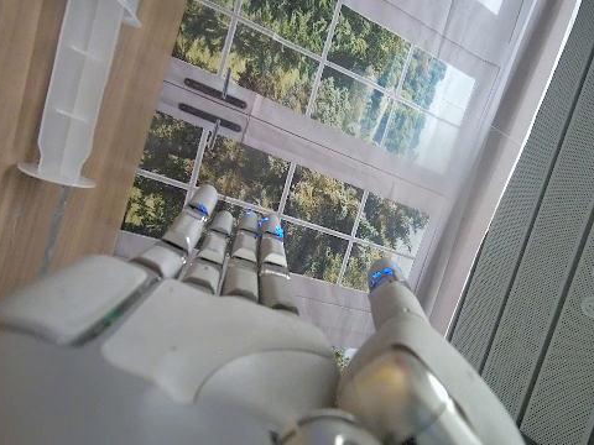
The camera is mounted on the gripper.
3D dist point [543, 270] to point [561, 237] (inches) ... 5.4
depth reading for point [543, 270] (inches) ... 47.6
distance camera to point [556, 370] (inches) ... 42.2
sensor-to-point [576, 48] distance (inches) ... 53.1
point [561, 237]-point [357, 257] closer to camera ... point [357, 257]
point [562, 254] depth from viewpoint (inches) ... 46.1
